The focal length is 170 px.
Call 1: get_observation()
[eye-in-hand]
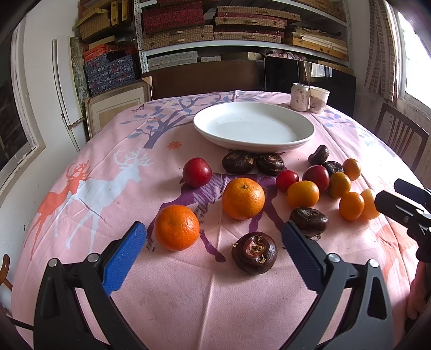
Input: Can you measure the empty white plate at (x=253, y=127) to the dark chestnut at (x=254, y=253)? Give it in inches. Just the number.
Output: 11.5
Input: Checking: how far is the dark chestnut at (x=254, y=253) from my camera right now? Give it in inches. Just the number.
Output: 5.0
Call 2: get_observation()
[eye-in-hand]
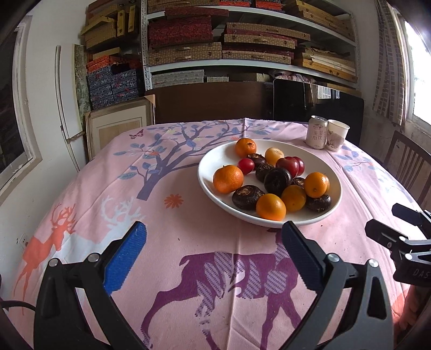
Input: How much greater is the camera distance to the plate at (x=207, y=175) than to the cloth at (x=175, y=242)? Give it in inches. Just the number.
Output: 3.3
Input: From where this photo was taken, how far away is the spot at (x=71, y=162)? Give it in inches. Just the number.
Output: 38.4
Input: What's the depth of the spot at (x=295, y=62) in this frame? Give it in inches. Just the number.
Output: 37.1
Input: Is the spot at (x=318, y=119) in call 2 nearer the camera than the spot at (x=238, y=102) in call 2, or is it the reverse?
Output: spot at (x=318, y=119) in call 2
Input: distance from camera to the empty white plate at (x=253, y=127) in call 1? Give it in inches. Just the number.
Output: 13.9
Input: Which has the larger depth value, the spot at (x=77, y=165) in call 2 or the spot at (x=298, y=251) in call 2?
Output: spot at (x=77, y=165) in call 2
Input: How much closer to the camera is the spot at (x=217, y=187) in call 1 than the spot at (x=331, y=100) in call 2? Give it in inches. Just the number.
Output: 29.2
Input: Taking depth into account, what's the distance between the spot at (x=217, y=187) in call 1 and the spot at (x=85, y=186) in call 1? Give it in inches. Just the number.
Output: 9.2
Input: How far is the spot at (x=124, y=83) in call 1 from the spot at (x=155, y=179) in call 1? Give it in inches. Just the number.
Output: 52.9
